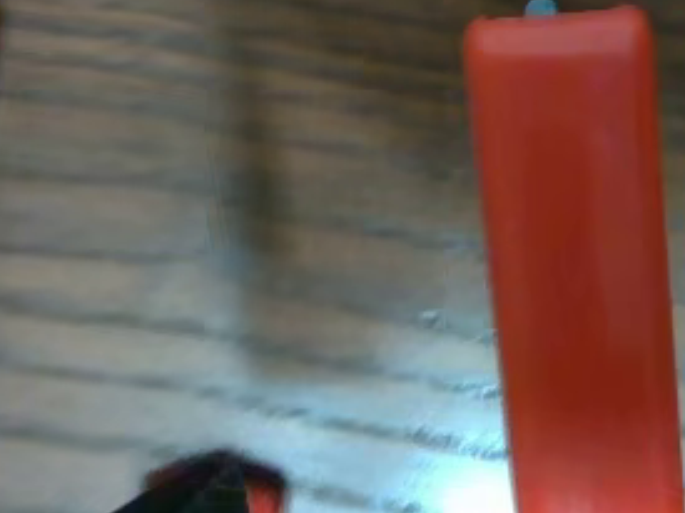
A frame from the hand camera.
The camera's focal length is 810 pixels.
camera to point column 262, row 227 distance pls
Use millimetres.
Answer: 129 mm.
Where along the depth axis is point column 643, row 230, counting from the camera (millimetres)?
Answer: 86 mm.
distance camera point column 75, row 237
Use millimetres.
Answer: 134 mm.
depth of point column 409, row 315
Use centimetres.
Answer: 12.8 cm.
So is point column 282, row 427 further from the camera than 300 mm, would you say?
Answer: Nope.
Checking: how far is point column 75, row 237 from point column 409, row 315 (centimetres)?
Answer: 5.1 cm.
